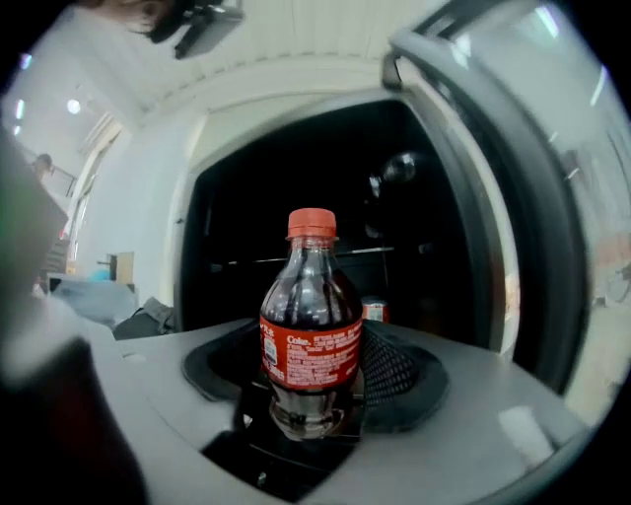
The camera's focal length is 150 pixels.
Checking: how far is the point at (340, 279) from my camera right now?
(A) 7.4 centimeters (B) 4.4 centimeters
(A)
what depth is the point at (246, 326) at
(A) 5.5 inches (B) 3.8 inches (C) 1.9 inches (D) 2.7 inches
(D)
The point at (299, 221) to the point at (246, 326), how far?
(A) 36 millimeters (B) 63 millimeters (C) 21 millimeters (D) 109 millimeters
(B)
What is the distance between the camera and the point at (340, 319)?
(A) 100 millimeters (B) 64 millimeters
(B)
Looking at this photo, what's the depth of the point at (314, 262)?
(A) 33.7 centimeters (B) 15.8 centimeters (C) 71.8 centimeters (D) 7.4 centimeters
(D)
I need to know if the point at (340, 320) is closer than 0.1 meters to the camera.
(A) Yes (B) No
(A)
